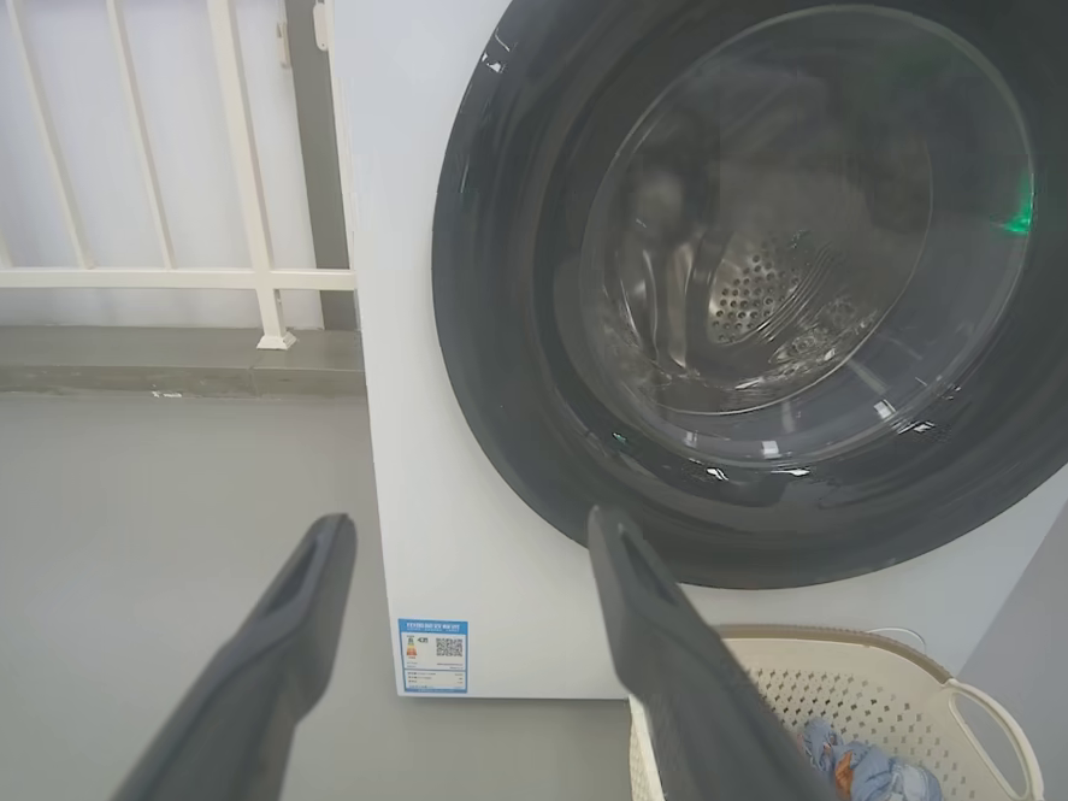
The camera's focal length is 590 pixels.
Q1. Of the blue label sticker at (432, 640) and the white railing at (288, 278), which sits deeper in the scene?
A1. the white railing

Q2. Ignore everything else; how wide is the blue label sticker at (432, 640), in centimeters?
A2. roughly 6.5 centimeters

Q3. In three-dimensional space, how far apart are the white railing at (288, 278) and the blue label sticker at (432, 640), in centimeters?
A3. roughly 101.5 centimeters

